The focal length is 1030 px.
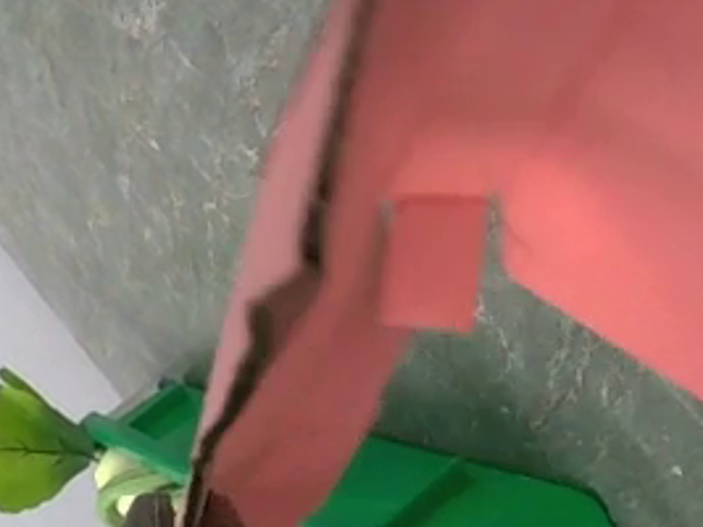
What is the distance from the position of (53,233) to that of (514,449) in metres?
0.38

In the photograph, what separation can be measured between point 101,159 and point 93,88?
0.05 meters

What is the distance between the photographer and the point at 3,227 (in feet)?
2.35

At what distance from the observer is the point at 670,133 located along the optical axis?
191 mm

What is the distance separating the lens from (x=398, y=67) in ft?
0.63

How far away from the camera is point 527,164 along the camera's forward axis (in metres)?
0.21

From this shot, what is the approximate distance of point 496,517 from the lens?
31.6cm

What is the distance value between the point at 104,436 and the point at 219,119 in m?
0.24

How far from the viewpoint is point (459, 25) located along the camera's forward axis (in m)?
0.19

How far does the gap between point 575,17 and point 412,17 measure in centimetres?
2.7

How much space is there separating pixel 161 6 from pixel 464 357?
5.92 inches

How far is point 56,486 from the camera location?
0.55 m

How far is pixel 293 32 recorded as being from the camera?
0.30 metres

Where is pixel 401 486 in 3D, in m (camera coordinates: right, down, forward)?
(0.017, 0.077, 0.356)

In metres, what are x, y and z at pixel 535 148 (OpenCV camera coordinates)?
(0.034, -0.021, 0.206)

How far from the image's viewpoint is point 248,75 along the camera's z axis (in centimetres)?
32.9

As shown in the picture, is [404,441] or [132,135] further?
[132,135]

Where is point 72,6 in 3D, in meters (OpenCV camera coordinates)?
(-0.108, -0.099, 0.401)

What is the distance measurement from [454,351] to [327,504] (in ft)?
0.26
